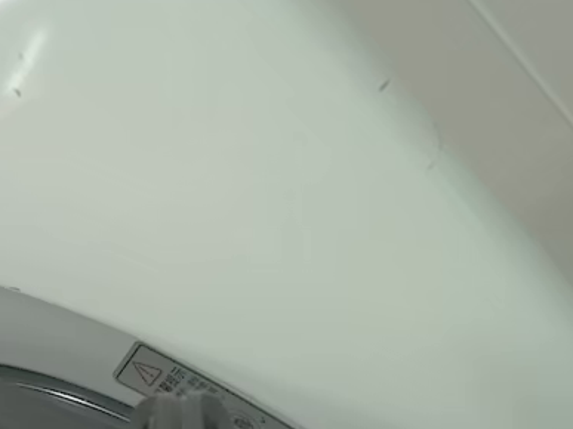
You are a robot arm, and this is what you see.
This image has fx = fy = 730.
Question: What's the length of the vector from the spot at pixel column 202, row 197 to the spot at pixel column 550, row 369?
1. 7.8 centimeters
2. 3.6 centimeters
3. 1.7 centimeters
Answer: 1

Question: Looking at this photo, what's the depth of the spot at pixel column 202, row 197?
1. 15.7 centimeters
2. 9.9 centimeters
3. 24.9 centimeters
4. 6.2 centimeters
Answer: 1

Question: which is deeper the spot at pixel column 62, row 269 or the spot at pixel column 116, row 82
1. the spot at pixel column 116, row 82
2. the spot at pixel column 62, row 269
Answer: 2

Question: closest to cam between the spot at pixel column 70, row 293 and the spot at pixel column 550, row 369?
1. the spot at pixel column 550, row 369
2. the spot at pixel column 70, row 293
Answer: 1

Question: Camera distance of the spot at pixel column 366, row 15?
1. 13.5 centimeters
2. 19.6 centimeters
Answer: 1

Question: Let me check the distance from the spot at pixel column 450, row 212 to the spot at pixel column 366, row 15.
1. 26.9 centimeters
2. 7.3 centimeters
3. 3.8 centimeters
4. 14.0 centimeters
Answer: 3

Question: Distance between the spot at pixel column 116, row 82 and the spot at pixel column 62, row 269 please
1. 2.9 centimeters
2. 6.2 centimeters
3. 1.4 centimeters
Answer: 2

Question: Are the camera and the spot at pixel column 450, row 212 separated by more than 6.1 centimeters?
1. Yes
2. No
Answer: 1

